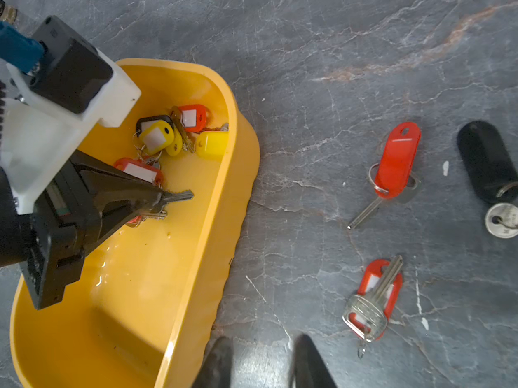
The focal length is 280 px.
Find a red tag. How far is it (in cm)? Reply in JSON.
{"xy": [392, 174], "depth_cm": 17.4}
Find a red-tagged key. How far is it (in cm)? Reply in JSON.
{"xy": [195, 111], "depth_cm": 24.8}
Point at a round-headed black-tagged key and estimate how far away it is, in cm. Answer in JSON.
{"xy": [491, 171], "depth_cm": 16.1}
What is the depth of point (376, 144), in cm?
19.4
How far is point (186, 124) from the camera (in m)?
0.252
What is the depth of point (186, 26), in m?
0.294
